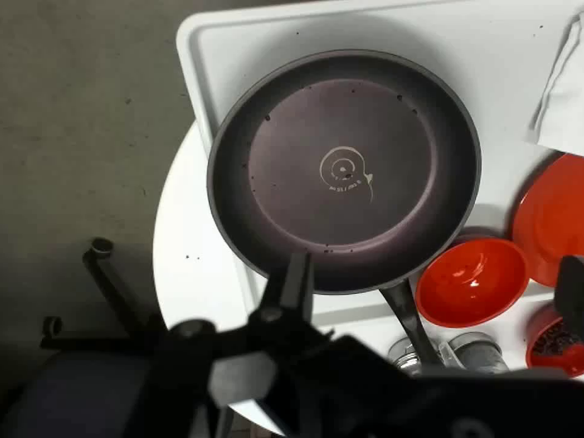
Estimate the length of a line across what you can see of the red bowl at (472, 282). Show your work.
True size ≈ 16.1 cm
Edge pixels: (419, 309), (524, 257)
Apparent size = √((524 - 419)² + (309 - 257)²) = 117 px
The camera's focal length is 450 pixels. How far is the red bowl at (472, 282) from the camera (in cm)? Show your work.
Depth = focal length · true size / apparent size = 450 · 16.1 / 117 = 61.9 cm
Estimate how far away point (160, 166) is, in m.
1.329
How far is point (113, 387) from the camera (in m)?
1.107
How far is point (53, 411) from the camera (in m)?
1.102
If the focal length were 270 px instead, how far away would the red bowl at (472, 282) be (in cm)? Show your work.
Depth = focal length · true size / apparent size = 270 · 16.1 / 117 = 37.2 cm
